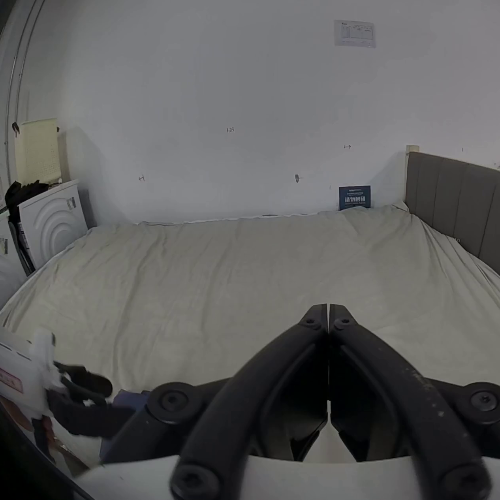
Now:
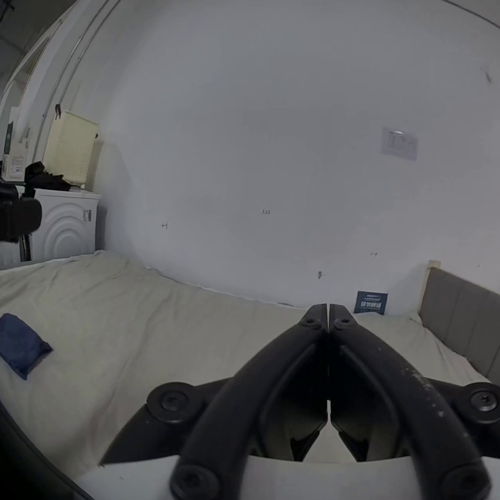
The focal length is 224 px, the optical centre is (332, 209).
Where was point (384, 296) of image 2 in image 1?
[367, 189]
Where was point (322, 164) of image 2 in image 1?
[275, 68]
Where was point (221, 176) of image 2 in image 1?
[179, 110]
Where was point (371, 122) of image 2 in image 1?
[320, 17]
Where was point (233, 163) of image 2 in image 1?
[188, 94]
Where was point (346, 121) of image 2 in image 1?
[293, 21]
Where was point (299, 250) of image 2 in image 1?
[271, 158]
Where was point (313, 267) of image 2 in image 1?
[289, 172]
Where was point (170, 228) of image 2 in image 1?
[146, 178]
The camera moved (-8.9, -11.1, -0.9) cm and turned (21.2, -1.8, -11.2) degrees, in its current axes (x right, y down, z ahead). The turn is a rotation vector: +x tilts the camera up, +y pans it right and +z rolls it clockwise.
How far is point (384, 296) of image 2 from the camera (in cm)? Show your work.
In image 1: (367, 189)
Lens distortion: too large to triangulate
Depth by eye ≈ 117.8 cm
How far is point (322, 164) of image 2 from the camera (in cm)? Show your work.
In image 1: (275, 68)
Lens distortion: too large to triangulate
Depth by eye ≈ 117.9 cm
